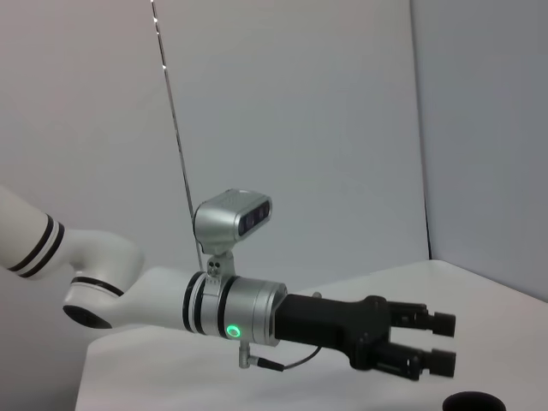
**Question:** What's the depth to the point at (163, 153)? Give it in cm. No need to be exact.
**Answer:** 78 centimeters

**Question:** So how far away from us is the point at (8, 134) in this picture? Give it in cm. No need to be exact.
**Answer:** 72 centimeters

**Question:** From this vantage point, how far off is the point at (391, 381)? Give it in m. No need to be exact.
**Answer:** 0.56 meters

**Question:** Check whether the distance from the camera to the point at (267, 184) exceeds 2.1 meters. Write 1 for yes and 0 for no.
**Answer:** 0

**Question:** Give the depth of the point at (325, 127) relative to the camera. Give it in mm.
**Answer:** 844 millimeters

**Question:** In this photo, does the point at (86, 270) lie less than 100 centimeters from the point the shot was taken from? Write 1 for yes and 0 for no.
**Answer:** 1

